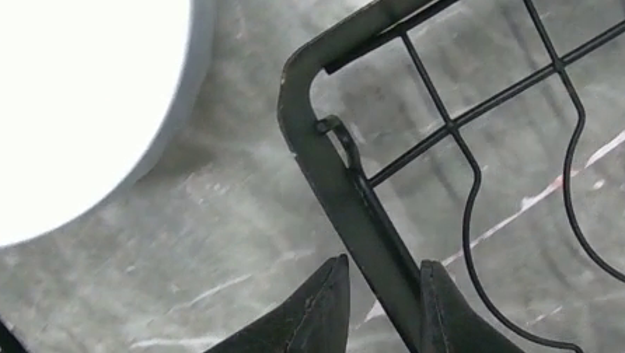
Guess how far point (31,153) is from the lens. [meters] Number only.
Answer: 0.189
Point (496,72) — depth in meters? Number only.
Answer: 0.194
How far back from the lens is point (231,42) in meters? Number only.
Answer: 0.203
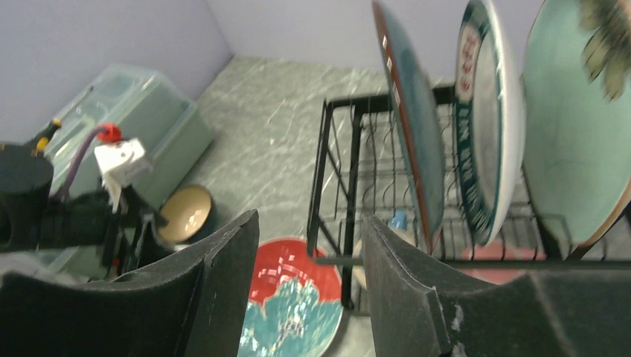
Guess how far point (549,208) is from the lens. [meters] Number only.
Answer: 0.277
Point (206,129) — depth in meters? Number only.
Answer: 0.766
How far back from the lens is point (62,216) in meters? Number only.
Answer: 0.331
